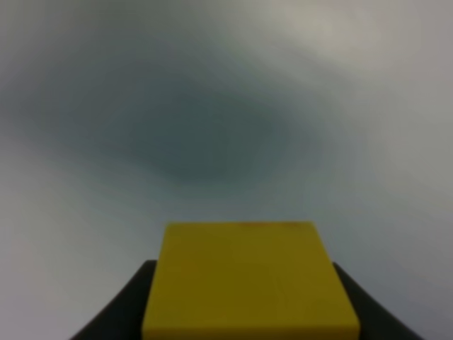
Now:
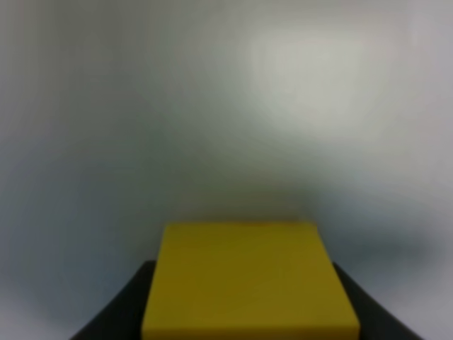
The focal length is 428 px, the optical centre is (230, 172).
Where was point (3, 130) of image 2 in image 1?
out of view
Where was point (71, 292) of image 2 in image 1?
out of view
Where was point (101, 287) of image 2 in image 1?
out of view
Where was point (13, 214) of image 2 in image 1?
out of view
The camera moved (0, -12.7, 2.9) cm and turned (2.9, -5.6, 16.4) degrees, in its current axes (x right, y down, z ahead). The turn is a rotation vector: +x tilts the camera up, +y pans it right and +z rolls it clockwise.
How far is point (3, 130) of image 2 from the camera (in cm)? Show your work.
In image 1: out of view, so can't triangulate
Depth ≈ 12.0 cm
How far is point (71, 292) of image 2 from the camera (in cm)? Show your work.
In image 1: out of view, so can't triangulate
Depth ≈ 13.8 cm
